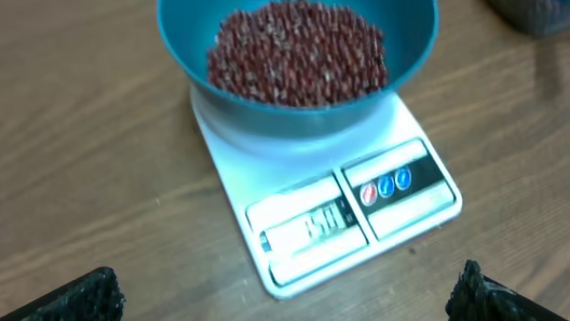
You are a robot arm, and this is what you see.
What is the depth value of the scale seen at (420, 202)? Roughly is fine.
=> 24 cm.
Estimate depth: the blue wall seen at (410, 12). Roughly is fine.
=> 23 cm.
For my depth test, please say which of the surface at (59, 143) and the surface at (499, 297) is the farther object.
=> The surface at (59, 143).
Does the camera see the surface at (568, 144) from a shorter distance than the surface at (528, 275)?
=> No.
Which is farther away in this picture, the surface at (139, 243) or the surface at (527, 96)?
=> The surface at (527, 96).
